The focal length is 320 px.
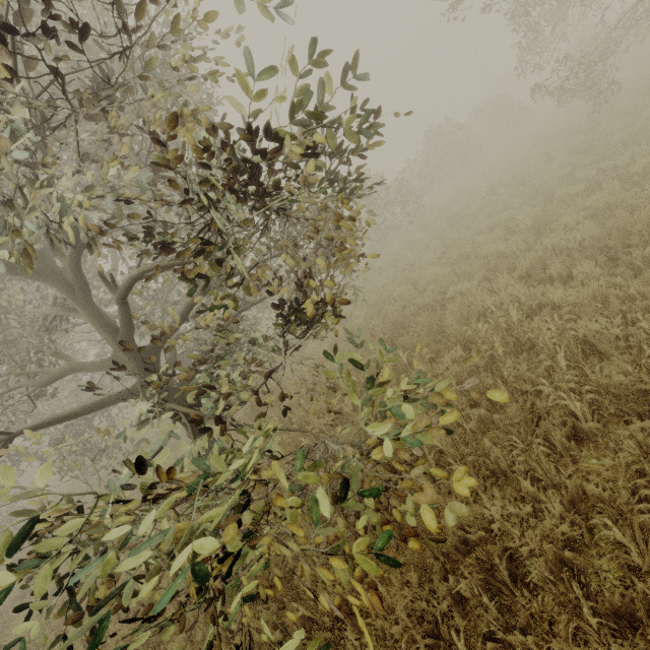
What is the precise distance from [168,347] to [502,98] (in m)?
26.6

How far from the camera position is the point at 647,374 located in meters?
3.00

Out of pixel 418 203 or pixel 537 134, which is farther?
pixel 418 203

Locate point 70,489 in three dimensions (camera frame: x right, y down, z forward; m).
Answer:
(-12.68, 8.18, 16.20)

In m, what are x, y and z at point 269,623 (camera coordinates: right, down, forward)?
(-0.58, 3.15, 3.43)

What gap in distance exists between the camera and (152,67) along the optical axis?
7.21 ft

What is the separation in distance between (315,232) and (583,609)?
3190 millimetres

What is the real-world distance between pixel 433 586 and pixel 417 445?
7.12ft

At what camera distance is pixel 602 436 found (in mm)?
3354

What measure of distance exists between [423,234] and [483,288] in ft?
25.8

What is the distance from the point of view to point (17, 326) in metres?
6.78

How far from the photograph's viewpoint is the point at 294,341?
37.8ft

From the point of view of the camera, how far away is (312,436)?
5.88 metres

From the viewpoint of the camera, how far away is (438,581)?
304cm

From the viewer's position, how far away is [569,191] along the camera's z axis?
7469mm

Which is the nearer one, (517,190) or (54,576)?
(54,576)

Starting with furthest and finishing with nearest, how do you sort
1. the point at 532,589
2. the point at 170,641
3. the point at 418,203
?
1. the point at 418,203
2. the point at 170,641
3. the point at 532,589

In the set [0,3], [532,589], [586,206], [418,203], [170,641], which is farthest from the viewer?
[418,203]

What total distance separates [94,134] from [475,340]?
5739 millimetres

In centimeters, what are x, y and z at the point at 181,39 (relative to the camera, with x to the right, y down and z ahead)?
(-106, -211, 239)

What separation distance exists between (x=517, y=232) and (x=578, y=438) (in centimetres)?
616

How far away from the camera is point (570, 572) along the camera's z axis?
2.71 m

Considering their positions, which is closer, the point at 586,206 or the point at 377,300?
the point at 586,206
